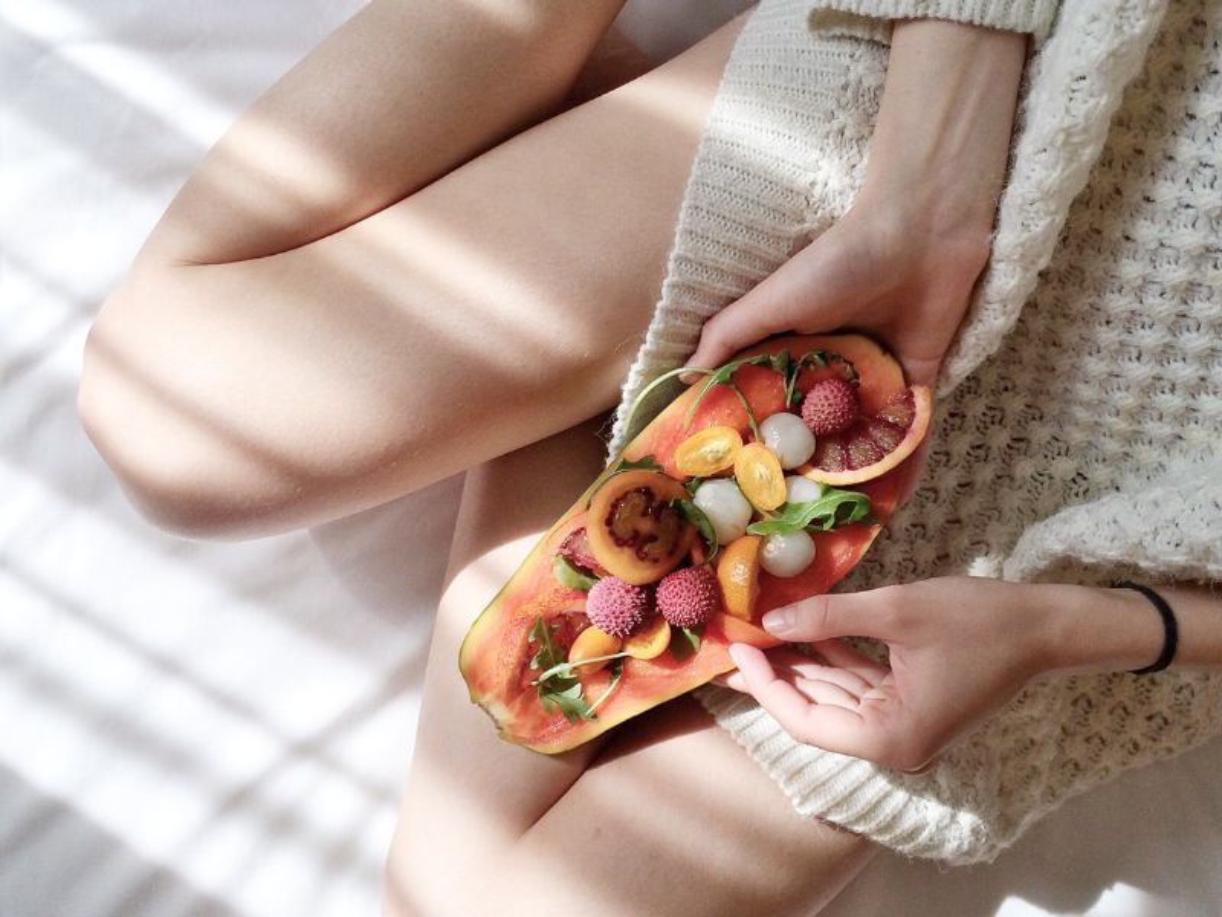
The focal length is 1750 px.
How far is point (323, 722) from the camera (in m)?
1.12
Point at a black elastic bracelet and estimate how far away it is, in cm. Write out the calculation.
Pixel: (1166, 627)
Edge pixels: (1144, 586), (1167, 665)
Span in pixels = sqrt((1167 - 1144)**2 + (665 - 586)**2) = 82 px
Real span ~ 4.4 cm
Distance from the camera = focal length * real span / span in pixels = 1750 * 4.4 / 82 = 93.9 cm
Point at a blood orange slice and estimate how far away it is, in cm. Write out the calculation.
Pixel: (872, 440)
Edge pixels: (811, 479), (932, 402)
Span in pixels = sqrt((932 - 811)**2 + (479 - 402)**2) = 143 px
Real span ~ 7.8 cm
Distance from the camera = focal length * real span / span in pixels = 1750 * 7.8 / 143 = 95.5 cm
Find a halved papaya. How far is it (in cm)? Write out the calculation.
Pixel: (678, 668)
Edge pixels: (495, 720), (883, 353)
Span in pixels = sqrt((883 - 495)**2 + (720 - 353)**2) = 534 px
Real span ~ 29.3 cm
Distance from the camera = focal length * real span / span in pixels = 1750 * 29.3 / 534 = 96.0 cm
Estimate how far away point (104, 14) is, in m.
1.14
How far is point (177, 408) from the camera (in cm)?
95.8
